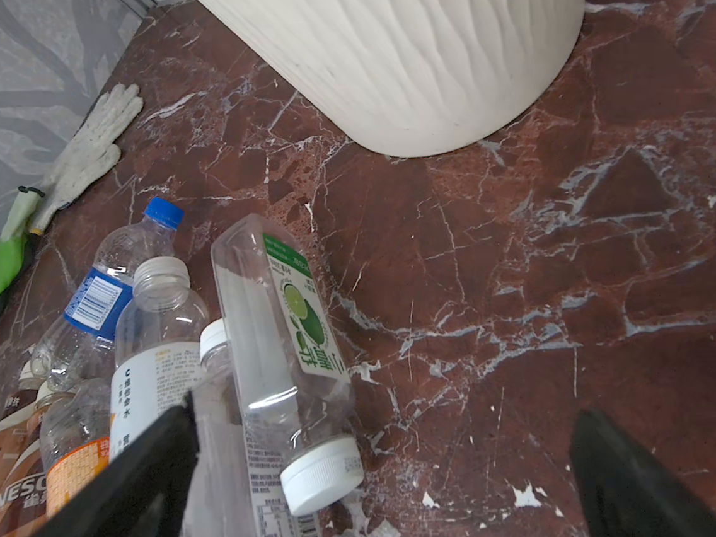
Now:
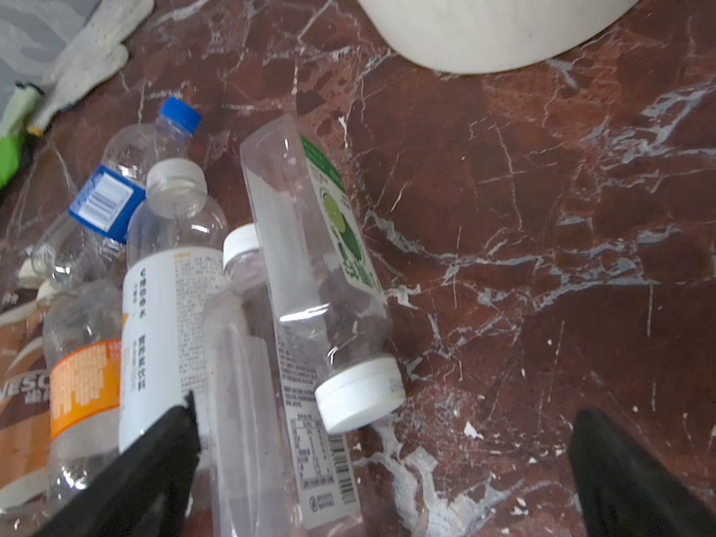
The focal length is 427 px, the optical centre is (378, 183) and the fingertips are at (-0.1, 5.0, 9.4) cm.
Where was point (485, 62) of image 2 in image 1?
[426, 148]
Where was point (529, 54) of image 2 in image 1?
[462, 138]
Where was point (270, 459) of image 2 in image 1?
out of view
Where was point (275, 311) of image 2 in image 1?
[242, 402]
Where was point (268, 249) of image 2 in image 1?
[237, 341]
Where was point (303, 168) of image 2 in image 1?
[266, 262]
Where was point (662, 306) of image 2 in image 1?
[585, 367]
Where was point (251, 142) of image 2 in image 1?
[222, 240]
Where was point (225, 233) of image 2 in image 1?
[204, 324]
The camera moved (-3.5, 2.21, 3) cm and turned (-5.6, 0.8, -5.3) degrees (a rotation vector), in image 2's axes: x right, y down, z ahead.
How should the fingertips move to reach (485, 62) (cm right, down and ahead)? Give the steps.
Match in image 1: (426, 148)
Lens distortion: small
Without the rotation = (426, 148) rotated by (5.6, -0.8, 5.3) degrees = (426, 110)
Disparity in x = 426 - 485 = -59 px
Pixels from centre = 426 - 378 = 48 px
Depth = (focal length · move right - pixels from centre · move ahead) / disparity = (427 · (-3.5) - 48 · 3) / (-59) = (-1494.5 - 144) / (-59) = -1638.5 / (-59) = 27.8 cm
Right of the camera ≈ 7.1 cm
Down from the camera ≈ -7.4 cm
Offset = (right, down, depth) - fingertips = (7.1, -7.4, 27.8) - (-0.1, 5.0, 9.4) = (7.2, -12.4, 18.4) cm
Would the fingertips close on that exact spot? no
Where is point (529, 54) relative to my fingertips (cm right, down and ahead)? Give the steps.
Match in image 1: (462, 138)
Lens distortion: small
Without the rotation = (462, 138) rotated by (5.6, -0.8, 5.3) degrees = (463, 103)
Disparity in x = 463 - 529 = -66 px
Pixels from centre = 463 - 378 = 85 px
Depth = (focal length · move right - pixels from centre · move ahead) / disparity = (427 · (-3.5) - 85 · 3) / (-66) = (-1494.5 - 255) / (-66) = -1749.5 / (-66) = 26.5 cm
Right of the camera ≈ 9.4 cm
Down from the camera ≈ -7.5 cm
Offset = (right, down, depth) - fingertips = (9.4, -7.5, 26.5) - (-0.1, 5.0, 9.4) = (9.5, -12.5, 17.1) cm
Would the fingertips close on that exact spot? no
